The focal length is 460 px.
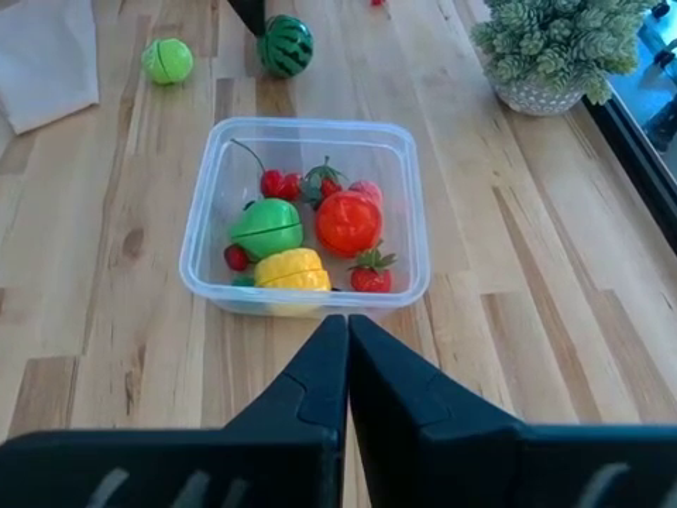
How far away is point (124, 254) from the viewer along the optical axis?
14.87 inches

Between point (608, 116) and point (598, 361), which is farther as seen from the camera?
point (608, 116)

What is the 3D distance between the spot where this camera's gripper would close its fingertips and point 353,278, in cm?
25.7

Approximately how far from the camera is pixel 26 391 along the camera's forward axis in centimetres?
31.0

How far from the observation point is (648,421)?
0.34 m

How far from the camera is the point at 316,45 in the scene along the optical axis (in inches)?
22.00

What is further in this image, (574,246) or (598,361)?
(574,246)

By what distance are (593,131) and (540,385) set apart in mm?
299

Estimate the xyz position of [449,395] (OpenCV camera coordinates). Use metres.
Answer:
(0.016, 0.021, 0.068)

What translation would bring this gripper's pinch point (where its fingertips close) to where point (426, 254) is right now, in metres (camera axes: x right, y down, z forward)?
(0.060, -0.018, 0.224)

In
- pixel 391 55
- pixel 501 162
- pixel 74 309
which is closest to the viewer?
pixel 74 309

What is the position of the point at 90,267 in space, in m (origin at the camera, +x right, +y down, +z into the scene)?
(-0.208, 0.011, 0.368)

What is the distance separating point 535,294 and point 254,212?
0.24 m

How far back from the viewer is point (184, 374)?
0.33 metres

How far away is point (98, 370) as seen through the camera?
0.32 meters

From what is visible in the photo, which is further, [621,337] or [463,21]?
[463,21]

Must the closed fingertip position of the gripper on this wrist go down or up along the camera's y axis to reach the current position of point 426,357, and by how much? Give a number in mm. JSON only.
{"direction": "down", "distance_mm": 59}

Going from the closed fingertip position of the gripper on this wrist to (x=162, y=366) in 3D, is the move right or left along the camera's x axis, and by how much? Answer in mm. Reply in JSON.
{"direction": "left", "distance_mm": 132}

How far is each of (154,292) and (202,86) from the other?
0.857 ft

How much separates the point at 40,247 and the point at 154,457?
16.51 inches

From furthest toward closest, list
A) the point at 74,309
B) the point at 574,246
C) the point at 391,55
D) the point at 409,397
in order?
the point at 391,55 → the point at 574,246 → the point at 74,309 → the point at 409,397

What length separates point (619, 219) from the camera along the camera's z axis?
43.6cm

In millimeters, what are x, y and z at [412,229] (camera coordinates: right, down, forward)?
(56, -19, 356)

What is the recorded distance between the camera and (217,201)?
0.36 meters

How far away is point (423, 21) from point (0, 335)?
58.4 centimetres

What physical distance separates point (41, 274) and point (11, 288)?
0.02m

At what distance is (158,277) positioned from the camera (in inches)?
14.50
